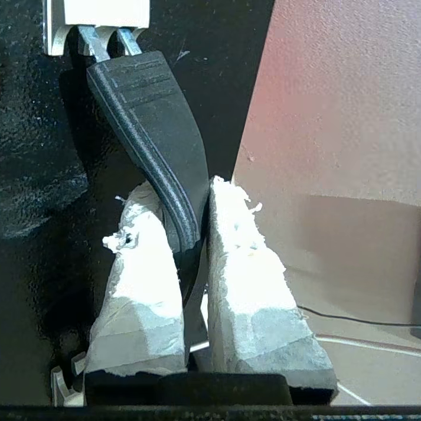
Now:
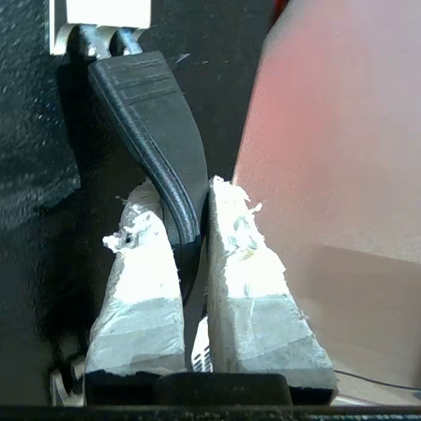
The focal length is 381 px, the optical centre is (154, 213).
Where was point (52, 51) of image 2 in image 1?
moved
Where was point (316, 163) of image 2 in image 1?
[292, 115]
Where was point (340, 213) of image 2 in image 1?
[320, 161]
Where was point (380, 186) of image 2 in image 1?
[349, 130]
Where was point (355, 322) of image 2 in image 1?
[349, 266]
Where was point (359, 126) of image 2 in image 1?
[322, 74]
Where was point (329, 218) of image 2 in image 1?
[311, 167]
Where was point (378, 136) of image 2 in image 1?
[339, 81]
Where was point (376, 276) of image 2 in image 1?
[359, 219]
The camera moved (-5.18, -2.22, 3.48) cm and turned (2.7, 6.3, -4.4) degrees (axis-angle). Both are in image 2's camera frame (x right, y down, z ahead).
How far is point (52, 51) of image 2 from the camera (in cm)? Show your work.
In image 1: it moved, so can't triangulate
Estimated depth ≈ 8.7 cm
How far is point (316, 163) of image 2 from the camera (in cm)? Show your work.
In image 1: (292, 115)
Lens distortion: small
With the camera's turn undone = (292, 115) rotated by (-2.7, -6.3, 4.4) degrees = (251, 146)
Shift in x = 251 − 316 = -65 px
Pixels from centre = 251 − 154 = 97 px
Depth = (focal length × move right − pixels from centre × move ahead) / shift = (381 × (-5.18) − 97 × 3.48) / (-65) = (-1973.58 − 337.56) / (-65) = -2311.14 / (-65) = 35.6 cm
